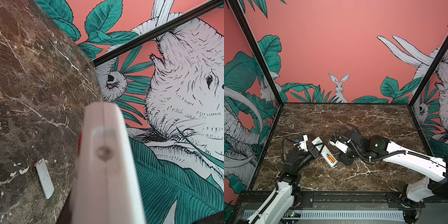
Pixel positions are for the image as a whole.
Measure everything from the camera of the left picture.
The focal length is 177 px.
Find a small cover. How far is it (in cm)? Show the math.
Location: (44, 178)
Edge pixels: (39, 160), (50, 196)
Span in pixels = sqrt((50 - 39)**2 + (196 - 160)**2) = 38 px
Physical span ~ 6.4 cm
Distance from the camera = focal length * physical span / span in pixels = 177 * 6.4 / 38 = 29.8 cm
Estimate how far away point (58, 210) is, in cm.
7.1
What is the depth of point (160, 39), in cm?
92.3
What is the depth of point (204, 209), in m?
0.668
